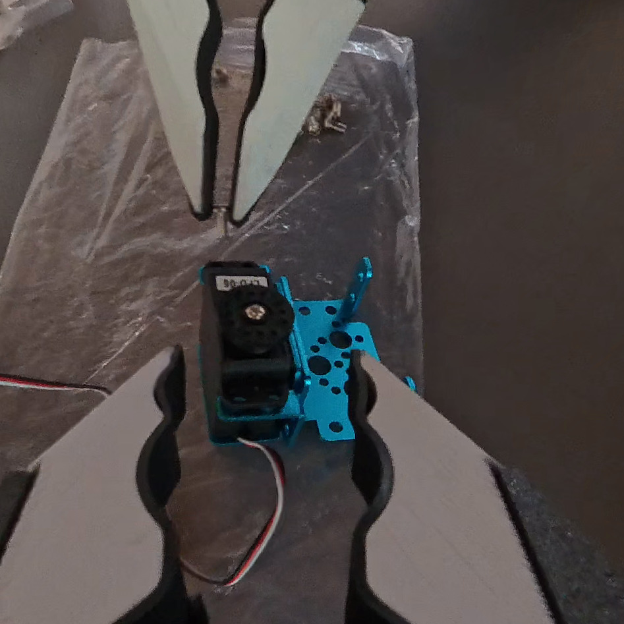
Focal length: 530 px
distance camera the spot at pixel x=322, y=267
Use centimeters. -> 21.7 cm
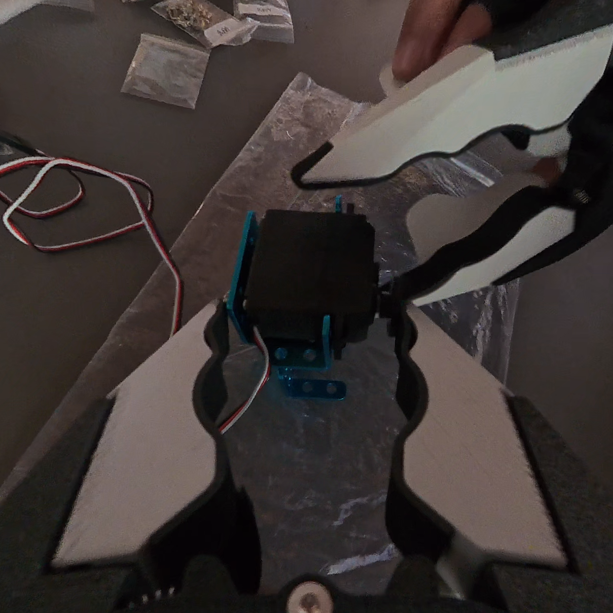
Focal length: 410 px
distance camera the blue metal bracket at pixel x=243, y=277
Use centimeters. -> 13.8 cm
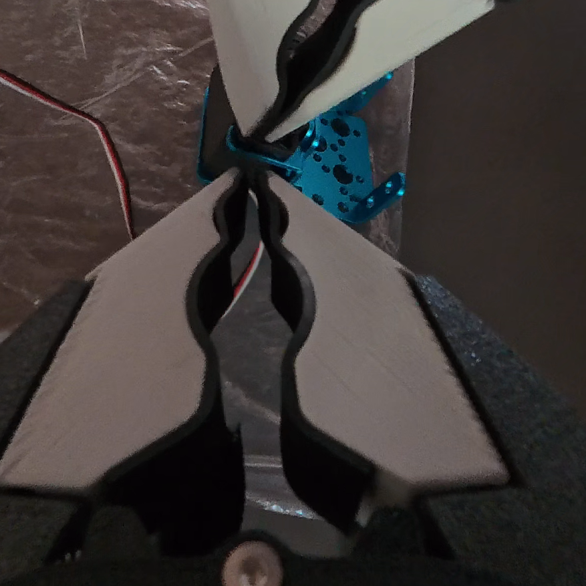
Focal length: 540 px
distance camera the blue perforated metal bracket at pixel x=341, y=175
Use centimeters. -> 19.3 cm
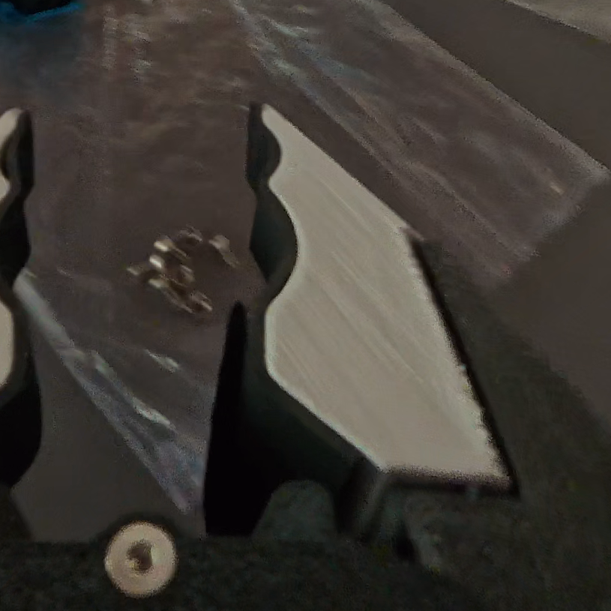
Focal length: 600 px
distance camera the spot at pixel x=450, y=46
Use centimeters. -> 23.0 cm
